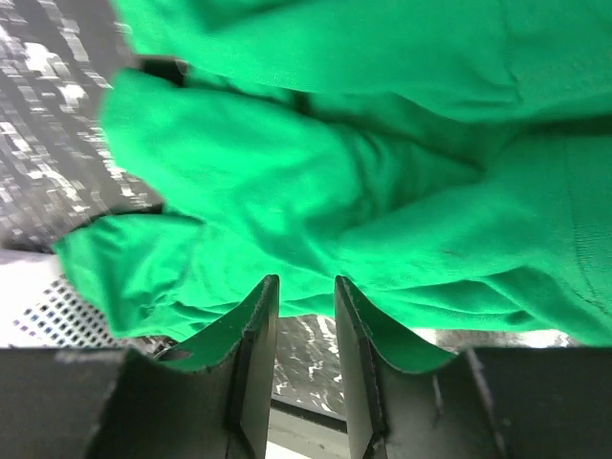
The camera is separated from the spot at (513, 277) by 14.6cm.
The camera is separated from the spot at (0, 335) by 36.6cm.
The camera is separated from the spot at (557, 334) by 19.7cm.
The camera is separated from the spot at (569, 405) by 3.1cm.
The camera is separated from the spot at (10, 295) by 38.8cm.
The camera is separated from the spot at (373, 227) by 16.2cm.
